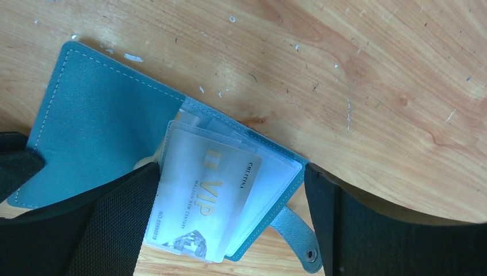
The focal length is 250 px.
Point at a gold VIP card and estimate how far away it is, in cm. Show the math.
Pixel: (210, 171)
Opposite edges: (159, 183), (243, 205)
Span in the image = √((243 − 159)² + (205 − 183)²) = 87 px
Real span ≈ 5.4 cm
Depth = focal length × real span / span in the image = 250 × 5.4 / 87 = 15.5 cm
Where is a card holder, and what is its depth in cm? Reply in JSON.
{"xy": [108, 108], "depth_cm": 12.6}
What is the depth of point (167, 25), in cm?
12.1
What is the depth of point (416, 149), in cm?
19.9
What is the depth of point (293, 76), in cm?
14.8
